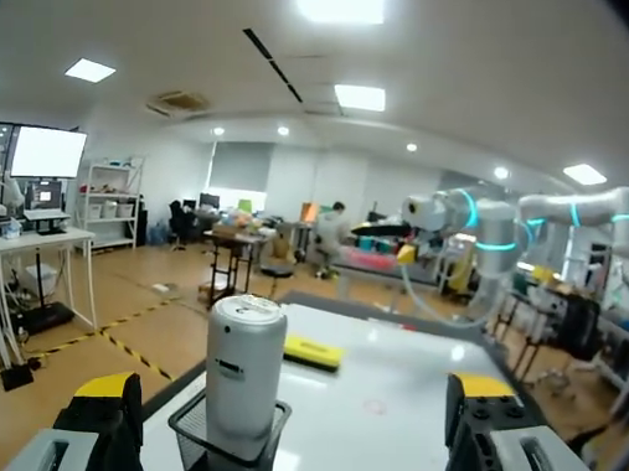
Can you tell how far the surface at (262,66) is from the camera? around 251 centimetres
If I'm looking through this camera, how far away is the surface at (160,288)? around 254 centimetres
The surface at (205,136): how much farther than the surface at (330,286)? around 106 centimetres
